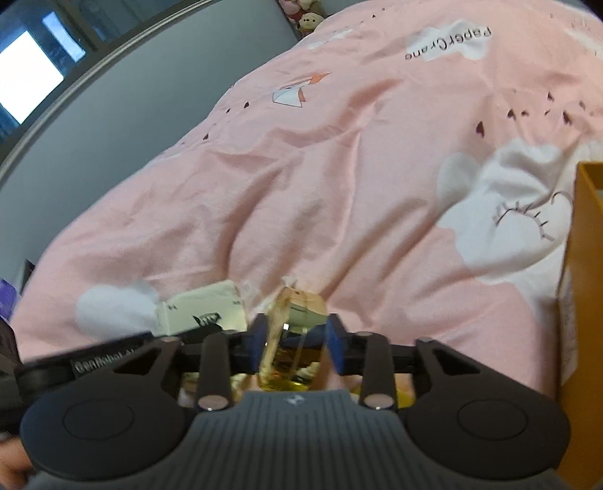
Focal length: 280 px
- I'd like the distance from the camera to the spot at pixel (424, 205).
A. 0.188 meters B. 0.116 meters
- A. 0.188 meters
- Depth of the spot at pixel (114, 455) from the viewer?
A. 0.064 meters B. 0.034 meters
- B. 0.034 meters
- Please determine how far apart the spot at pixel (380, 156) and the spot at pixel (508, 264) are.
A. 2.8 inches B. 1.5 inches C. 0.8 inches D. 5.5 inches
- D. 5.5 inches
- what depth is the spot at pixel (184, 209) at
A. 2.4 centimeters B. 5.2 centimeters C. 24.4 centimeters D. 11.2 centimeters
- C. 24.4 centimeters
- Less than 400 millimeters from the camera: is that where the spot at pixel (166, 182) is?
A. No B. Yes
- B. Yes
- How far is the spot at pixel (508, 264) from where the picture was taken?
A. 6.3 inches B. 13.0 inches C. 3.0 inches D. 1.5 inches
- A. 6.3 inches
